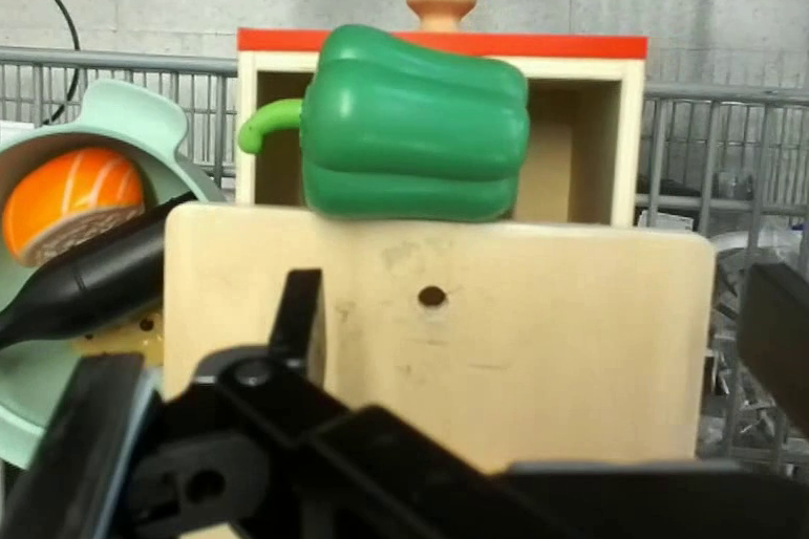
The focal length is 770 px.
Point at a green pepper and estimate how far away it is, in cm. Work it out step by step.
Pixel: (411, 119)
Edges: (273, 102), (521, 166)
Size in pixels = √((521 − 273)² + (166 − 102)²) = 256 px
Actual size ≈ 6.5 cm
Depth = focal length × actual size / size in pixels = 770 × 6.5 / 256 = 19.6 cm
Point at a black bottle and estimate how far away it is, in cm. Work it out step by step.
Pixel: (93, 286)
Edges: (57, 255), (94, 329)
Size in pixels = √((94 − 57)² + (329 − 255)²) = 83 px
Actual size ≈ 3.0 cm
Depth = focal length × actual size / size in pixels = 770 × 3.0 / 83 = 27.8 cm
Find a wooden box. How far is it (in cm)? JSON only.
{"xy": [583, 69], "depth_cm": 20.7}
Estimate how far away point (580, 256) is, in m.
0.202
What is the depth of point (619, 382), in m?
0.205
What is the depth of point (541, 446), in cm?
21.0
